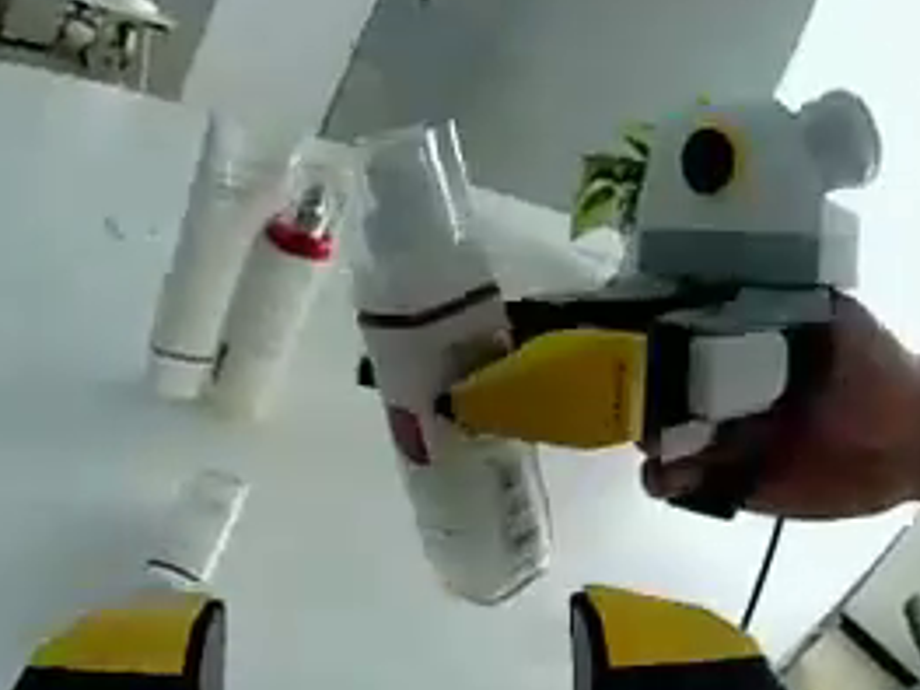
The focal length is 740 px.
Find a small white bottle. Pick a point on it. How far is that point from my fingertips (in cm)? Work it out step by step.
Where the fingertips would meet: at (372, 544), depth ≈ 12.4 cm
Small white bottle: at (295, 250), depth ≈ 43.3 cm
Ahead = object depth - fingertip depth = 43.3 - 12.4 = 30.9 cm
Right of the fingertips ≈ -5.1 cm
Down from the fingertips ≈ -5.6 cm
Straight-line distance = √(ahead² + right² + down²) = √(30.9² + (-5.1)² + (-5.6)²) = 31.8 cm
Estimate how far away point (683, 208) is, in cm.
24.0
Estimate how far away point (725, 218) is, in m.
0.228
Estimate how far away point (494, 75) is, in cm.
345.4
